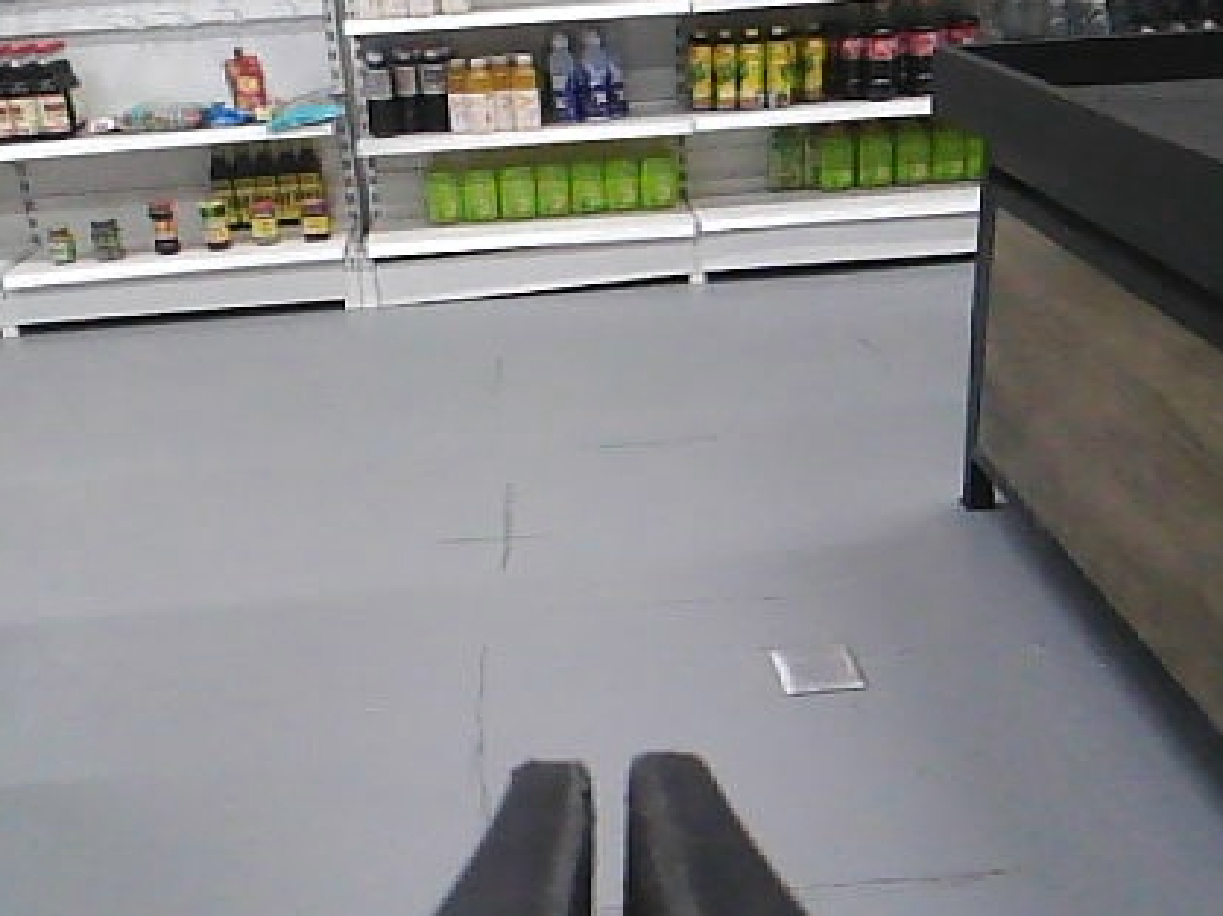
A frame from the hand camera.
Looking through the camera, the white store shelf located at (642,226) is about 394 cm away.
